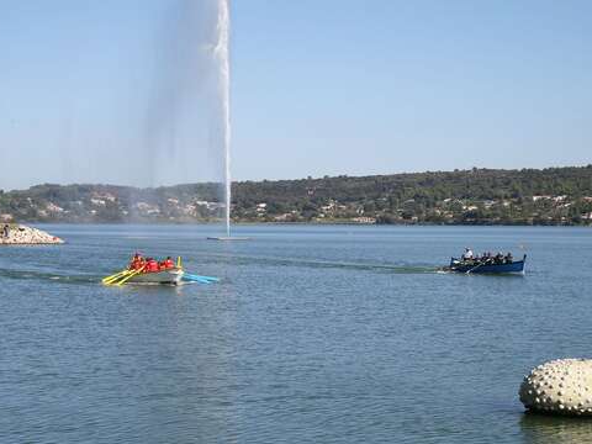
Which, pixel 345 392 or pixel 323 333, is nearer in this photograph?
pixel 345 392

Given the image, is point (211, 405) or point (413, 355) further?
point (413, 355)

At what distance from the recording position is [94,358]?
117 ft

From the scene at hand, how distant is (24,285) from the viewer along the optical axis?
224 ft

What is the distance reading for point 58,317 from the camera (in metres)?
48.4

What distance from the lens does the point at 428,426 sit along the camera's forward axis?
989 inches

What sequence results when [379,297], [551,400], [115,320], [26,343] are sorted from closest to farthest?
[551,400] → [26,343] → [115,320] → [379,297]

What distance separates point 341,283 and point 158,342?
111ft

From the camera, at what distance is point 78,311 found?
51.7 meters

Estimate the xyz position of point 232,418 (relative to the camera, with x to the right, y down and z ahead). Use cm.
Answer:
(-160, 495, 2607)

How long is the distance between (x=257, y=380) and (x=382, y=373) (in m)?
4.06

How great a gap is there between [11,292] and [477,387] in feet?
129

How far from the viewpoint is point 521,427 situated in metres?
24.8

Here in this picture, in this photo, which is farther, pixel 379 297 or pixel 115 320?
pixel 379 297

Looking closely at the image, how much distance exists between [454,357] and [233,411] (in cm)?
1127

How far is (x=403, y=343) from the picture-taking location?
1549 inches

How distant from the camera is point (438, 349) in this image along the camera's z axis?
124ft

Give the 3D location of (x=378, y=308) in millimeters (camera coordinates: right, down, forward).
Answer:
(4236, 4491, 53398)

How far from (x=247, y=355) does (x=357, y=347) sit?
4505 millimetres

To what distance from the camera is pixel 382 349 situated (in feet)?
123

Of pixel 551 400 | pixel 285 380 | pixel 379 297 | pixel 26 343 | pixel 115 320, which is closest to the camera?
pixel 551 400

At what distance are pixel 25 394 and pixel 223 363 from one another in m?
7.70

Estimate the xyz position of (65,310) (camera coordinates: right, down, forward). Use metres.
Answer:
(-11.51, 4.41, 52.04)
